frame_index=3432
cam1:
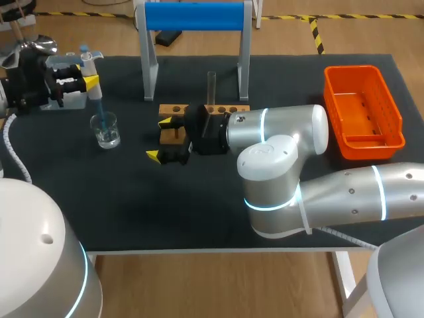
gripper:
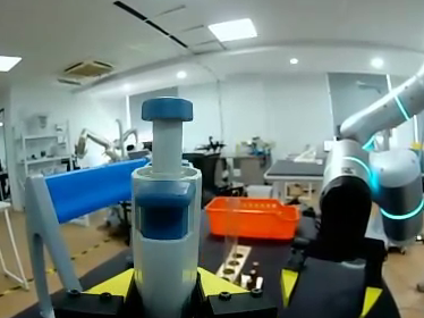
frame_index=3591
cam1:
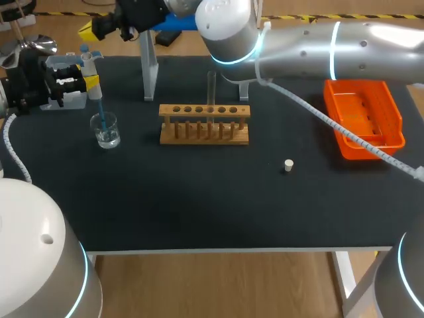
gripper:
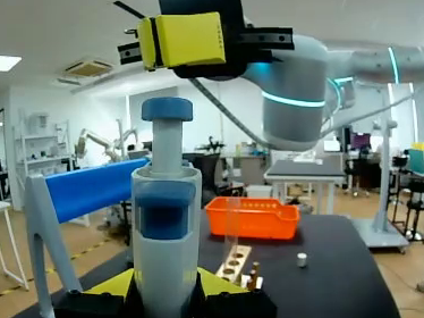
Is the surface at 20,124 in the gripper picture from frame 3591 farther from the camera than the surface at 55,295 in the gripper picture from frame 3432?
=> yes
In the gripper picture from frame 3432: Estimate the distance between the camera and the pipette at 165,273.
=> 8 centimetres
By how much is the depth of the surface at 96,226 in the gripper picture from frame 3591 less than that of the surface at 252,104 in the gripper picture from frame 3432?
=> 242 centimetres
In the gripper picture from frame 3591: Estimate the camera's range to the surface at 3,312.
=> 93 centimetres
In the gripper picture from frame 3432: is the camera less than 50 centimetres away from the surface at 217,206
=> no
